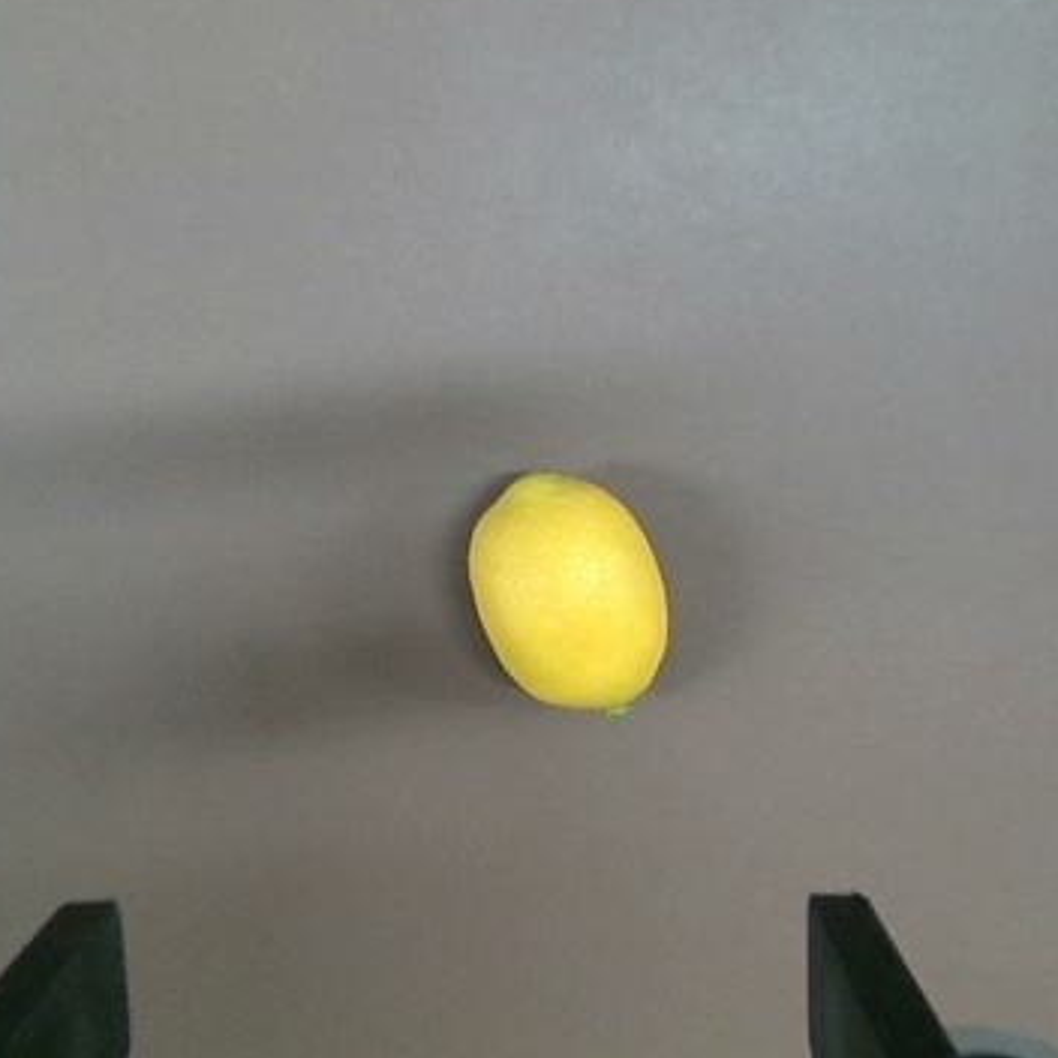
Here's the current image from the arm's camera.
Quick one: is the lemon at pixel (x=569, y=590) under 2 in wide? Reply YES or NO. NO.
